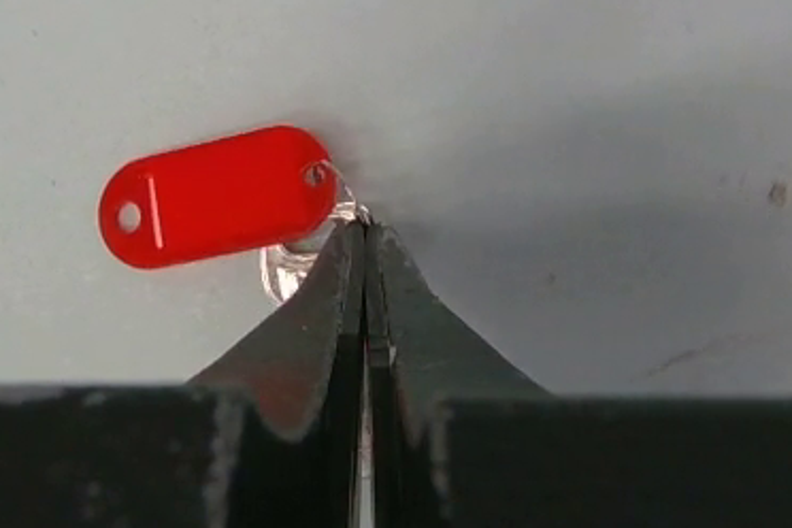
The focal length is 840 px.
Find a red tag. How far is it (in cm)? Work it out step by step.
Position in the image: (256, 188)
Endpoints: (98, 223), (333, 172)
Size in pixels = sqrt((333 - 98)^2 + (223 - 172)^2) = 240 px
Real size ≈ 4.7 cm
Depth = focal length * real size / size in pixels = 840 * 4.7 / 240 = 16.4 cm
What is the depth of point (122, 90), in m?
0.168
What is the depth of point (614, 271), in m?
0.160
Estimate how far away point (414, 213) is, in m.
0.163
